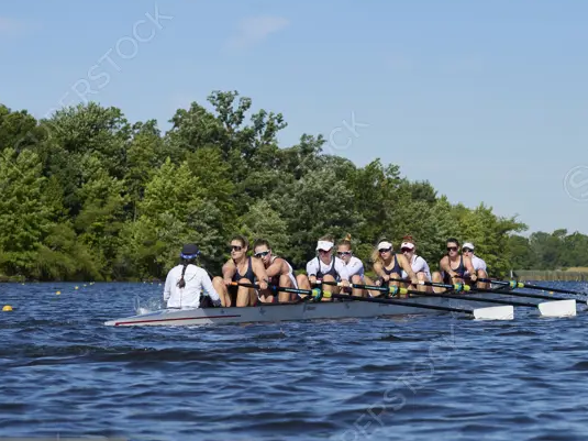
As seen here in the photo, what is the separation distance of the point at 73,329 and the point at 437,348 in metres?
7.84

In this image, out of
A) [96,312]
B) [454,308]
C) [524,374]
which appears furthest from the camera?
[96,312]

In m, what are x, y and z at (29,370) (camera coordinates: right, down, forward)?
(-3.54, 2.01, 15.52)

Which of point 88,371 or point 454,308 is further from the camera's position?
point 454,308

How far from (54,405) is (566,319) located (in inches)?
713

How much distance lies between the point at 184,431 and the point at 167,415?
103 cm

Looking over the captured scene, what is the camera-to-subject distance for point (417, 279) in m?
27.8

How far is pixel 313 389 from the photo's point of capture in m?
13.1

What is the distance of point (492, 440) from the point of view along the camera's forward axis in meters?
9.60

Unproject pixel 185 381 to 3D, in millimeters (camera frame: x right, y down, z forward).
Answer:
(-1333, 1975, 14104)

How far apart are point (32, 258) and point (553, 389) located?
7068 cm

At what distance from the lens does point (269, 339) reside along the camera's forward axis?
2024 centimetres

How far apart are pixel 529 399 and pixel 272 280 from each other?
39.9 ft

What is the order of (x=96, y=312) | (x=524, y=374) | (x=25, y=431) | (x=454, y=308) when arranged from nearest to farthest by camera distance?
1. (x=25, y=431)
2. (x=524, y=374)
3. (x=454, y=308)
4. (x=96, y=312)

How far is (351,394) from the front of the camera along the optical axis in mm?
12731

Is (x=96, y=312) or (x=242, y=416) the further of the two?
(x=96, y=312)

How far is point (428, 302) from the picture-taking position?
27.4 metres

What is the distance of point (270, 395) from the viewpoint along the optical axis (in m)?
12.6

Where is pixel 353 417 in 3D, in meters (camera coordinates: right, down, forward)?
(0.57, 1.90, 10.96)

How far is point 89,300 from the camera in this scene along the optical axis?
44.9 meters

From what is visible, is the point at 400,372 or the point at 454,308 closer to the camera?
the point at 400,372

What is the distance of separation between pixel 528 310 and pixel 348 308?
917cm

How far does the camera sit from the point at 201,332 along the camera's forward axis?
2100 cm
